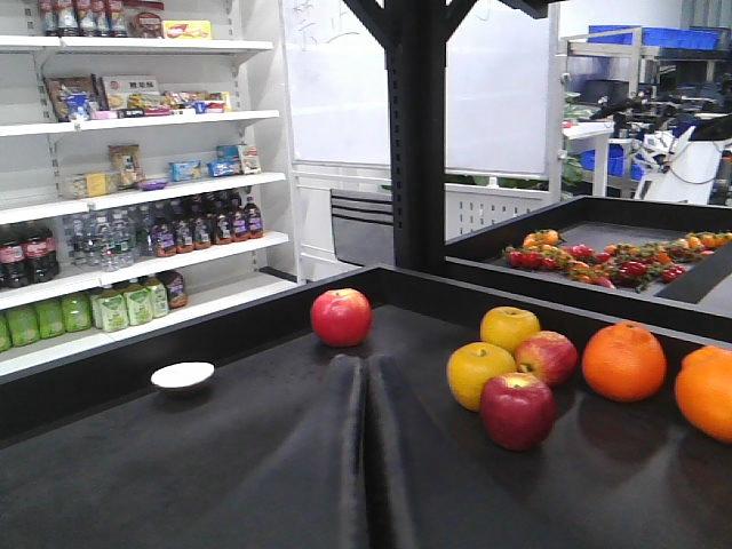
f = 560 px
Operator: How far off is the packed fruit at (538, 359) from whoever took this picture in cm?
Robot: 71.7 cm
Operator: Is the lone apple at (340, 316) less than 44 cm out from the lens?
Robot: no
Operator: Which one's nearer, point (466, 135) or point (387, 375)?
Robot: point (387, 375)
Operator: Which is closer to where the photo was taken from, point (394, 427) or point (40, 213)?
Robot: point (394, 427)
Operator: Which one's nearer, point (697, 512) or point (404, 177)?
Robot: point (697, 512)
